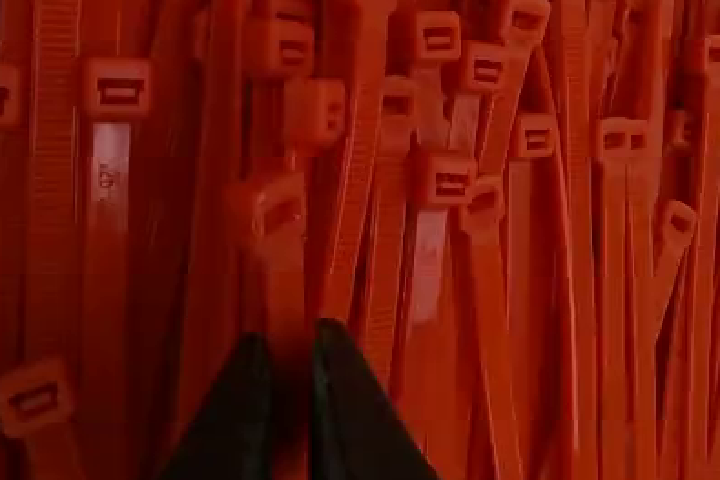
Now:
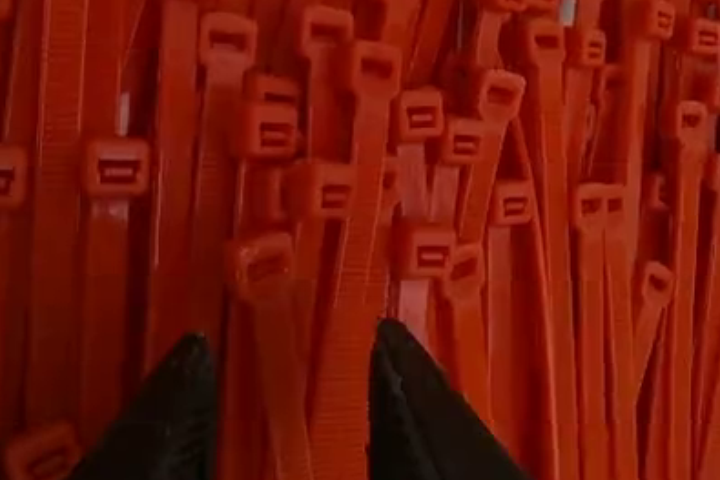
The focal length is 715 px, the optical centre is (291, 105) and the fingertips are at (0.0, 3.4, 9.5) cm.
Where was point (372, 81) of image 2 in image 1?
out of view
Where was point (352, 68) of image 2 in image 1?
out of view
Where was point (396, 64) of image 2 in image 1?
out of view
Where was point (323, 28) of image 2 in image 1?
out of view
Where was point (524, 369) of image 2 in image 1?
[542, 308]
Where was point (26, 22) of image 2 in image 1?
out of view
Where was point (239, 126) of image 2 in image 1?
[249, 46]
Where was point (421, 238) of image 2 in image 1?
[440, 165]
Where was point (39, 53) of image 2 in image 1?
out of view
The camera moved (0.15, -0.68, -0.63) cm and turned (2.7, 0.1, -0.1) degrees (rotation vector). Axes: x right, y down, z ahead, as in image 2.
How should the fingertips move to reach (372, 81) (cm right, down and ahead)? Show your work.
Match in image 1: out of view, so can't triangulate
Depth ≈ 11.6 cm
Right of the camera = (x - centre x) · depth / focal length = (372 - 291) · 11.6 / 715 = 1.3 cm
Down from the camera = (y - centre y) · depth / focal length = (81 - 105) · 11.6 / 715 = -0.4 cm
From the fingertips = (right, down, depth) - fingertips = (1.3, -0.4, 11.6) - (0.0, 3.4, 9.5) = (1.3, -3.8, 2.1) cm
Would closing now pinch that exact spot? no
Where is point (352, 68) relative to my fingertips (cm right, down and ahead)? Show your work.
Match in image 1: out of view, so can't triangulate
Depth ≈ 11.3 cm
Right of the camera = (x - centre x) · depth / focal length = (352 - 291) · 11.3 / 715 = 1.0 cm
Down from the camera = (y - centre y) · depth / focal length = (68 - 105) · 11.3 / 715 = -0.6 cm
From the fingertips = (right, down, depth) - fingertips = (1.0, -0.6, 11.3) - (0.0, 3.4, 9.5) = (1.0, -4.0, 1.8) cm
Would closing now pinch that exact spot? no
